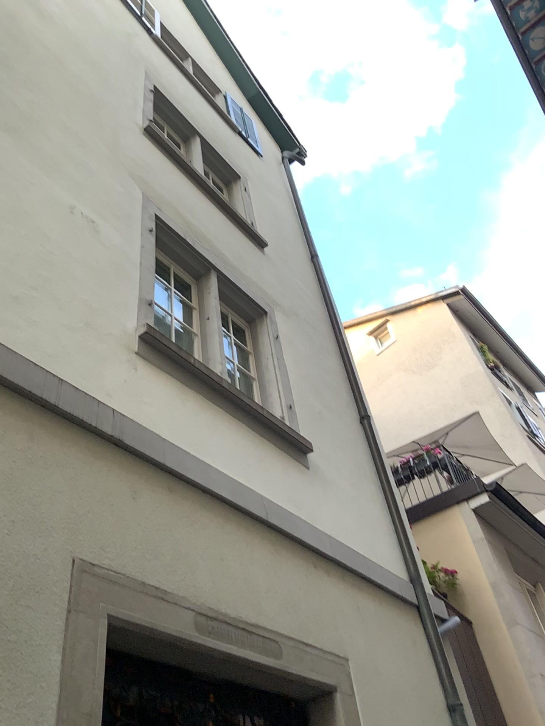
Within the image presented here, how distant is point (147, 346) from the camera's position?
3678 mm

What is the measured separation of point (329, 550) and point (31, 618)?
232cm

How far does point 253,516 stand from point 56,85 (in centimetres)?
351

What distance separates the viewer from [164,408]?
3533 millimetres

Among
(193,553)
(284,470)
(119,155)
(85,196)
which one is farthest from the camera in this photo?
(119,155)

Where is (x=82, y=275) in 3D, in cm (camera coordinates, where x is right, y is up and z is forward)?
(-112, 51, 357)

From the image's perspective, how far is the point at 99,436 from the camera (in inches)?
114

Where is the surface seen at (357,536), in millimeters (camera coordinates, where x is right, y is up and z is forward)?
(689, -1433, 4988)

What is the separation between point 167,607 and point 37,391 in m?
1.11

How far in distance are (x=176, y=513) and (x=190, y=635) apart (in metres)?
0.59

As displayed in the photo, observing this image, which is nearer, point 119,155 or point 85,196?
point 85,196

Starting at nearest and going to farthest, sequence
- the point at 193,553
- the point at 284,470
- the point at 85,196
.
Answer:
the point at 193,553
the point at 85,196
the point at 284,470

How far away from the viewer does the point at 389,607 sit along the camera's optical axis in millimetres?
4449

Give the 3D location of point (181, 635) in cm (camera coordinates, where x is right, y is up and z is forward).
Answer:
(-41, -121, 268)

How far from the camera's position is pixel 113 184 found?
452cm

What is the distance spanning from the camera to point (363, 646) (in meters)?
3.87

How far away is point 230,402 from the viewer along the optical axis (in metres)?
4.20

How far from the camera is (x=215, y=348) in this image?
4891 millimetres

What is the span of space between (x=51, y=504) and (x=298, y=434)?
8.47ft

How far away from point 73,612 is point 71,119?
3.59 metres

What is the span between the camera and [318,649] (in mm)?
3439

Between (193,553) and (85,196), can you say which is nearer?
(193,553)
